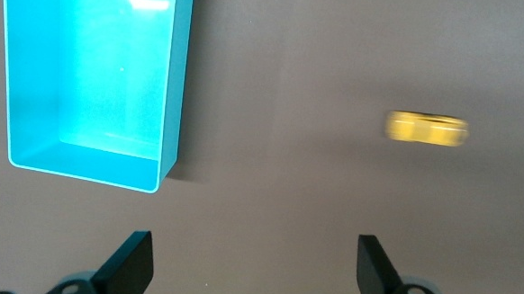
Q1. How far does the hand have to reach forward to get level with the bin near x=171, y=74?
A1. 14.0 in

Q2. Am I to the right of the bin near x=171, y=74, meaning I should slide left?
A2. yes

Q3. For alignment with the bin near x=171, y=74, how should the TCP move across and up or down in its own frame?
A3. left by 5.7 in / up by 4.0 in

